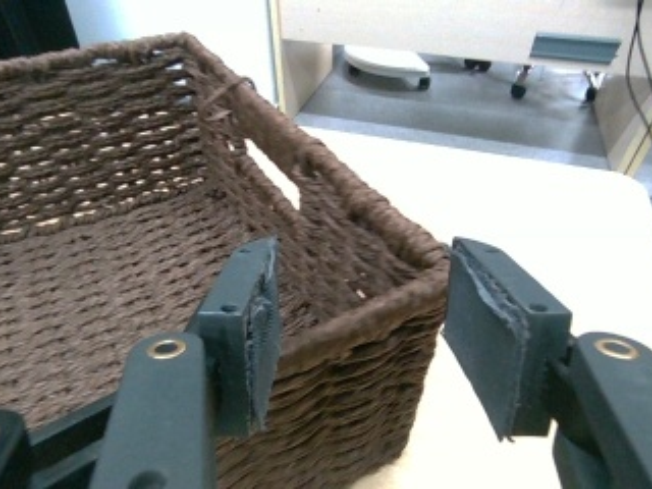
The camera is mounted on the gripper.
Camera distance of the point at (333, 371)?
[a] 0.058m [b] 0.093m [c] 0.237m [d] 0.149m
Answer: d
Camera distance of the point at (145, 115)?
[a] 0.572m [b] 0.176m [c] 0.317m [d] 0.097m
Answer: c
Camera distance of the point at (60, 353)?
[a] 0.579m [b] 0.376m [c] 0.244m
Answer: c
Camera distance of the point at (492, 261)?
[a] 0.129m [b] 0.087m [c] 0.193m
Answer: b
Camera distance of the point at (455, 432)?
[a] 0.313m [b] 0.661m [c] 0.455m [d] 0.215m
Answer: d
